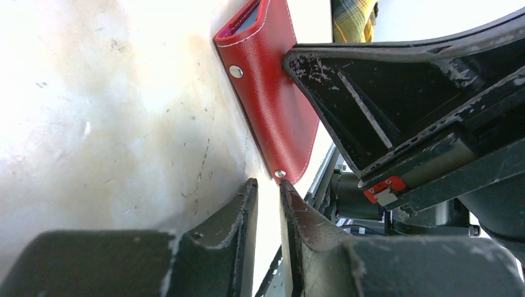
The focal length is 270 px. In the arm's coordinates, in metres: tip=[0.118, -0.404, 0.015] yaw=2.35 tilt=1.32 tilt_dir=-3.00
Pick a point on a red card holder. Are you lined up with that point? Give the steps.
Red card holder: at (254, 40)
Going straight down, the gripper lands at: (266, 183)
Gap right in the picture ≈ -0.032 m
Gap up in the picture ≈ 0.067 m
Picture right, in the arm's axes = (cos(yaw), sin(yaw)) = (cos(2.35), sin(2.35)) = (-0.703, 0.711)
Picture up, in the arm's axes = (-sin(yaw), cos(yaw)) = (-0.711, -0.703)
Move = gap right × picture right + gap up × picture up = -0.032 × (-0.703, 0.711) + 0.067 × (-0.711, -0.703) = (-0.025, -0.070) m
New position = tip + move = (0.118, -0.404) + (-0.025, -0.070) = (0.093, -0.474) m
Length of the move = √((-0.025)² + (-0.070)²) = 0.074 m
Lined up (within 0.02 m)? 0.074 ≥ 0.02, so no
